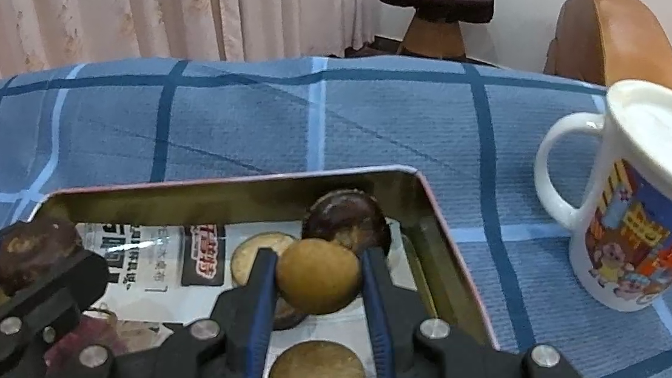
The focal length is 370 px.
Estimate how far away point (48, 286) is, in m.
0.088
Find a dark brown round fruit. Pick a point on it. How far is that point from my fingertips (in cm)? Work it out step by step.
Where the fingertips would meet: pixel (318, 269), depth ≈ 12.9 cm
Dark brown round fruit: pixel (349, 218), depth ≈ 16.4 cm
Forward = object depth - fingertip depth = 16.4 - 12.9 = 3.5 cm
Right of the fingertips ≈ 1.4 cm
Down from the fingertips ≈ -1.4 cm
Total distance = √(forward² + right² + down²) = √(3.5² + 1.4² + (-1.4)²) = 4.0 cm
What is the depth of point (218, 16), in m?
1.364
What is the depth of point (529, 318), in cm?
14.9
